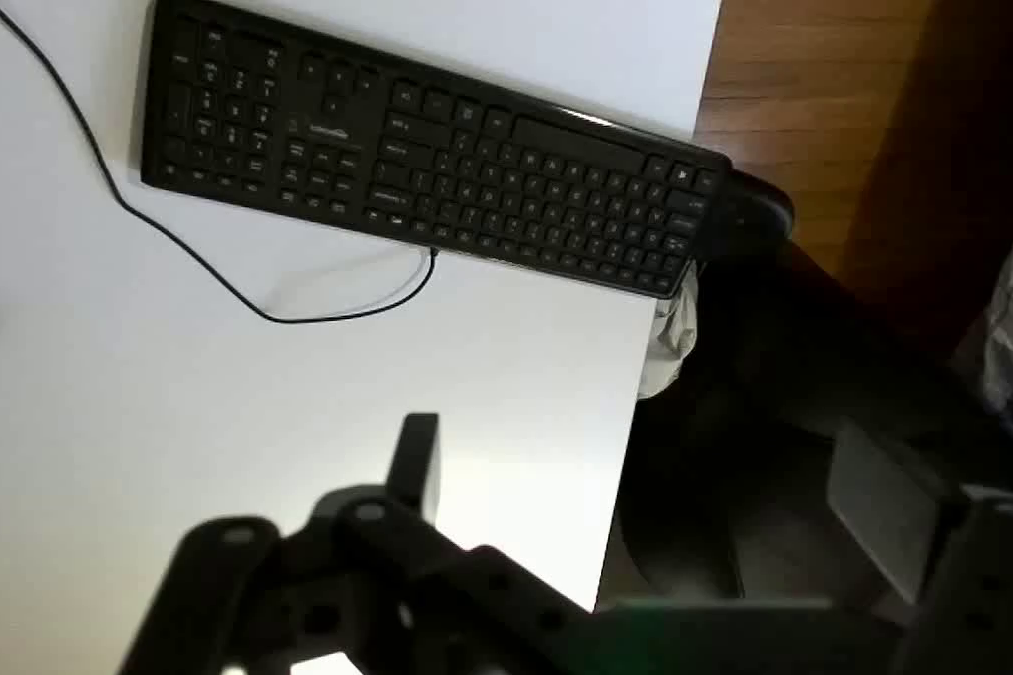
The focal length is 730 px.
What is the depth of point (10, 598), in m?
0.78
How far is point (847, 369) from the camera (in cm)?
84.2
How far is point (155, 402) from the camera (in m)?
0.66
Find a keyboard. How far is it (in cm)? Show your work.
Location: (309, 128)
Endpoints: (147, 86), (706, 212)
Span in the image = sqrt((706 - 147)^2 + (212 - 86)^2) = 573 px
Physical span ≈ 44.0 cm
Depth = focal length * physical span / span in the image = 730 * 44.0 / 573 = 56.1 cm
